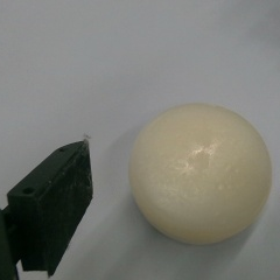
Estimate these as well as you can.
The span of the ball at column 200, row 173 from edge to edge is 6.5 cm.
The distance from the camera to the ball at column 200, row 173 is 10.8 cm.
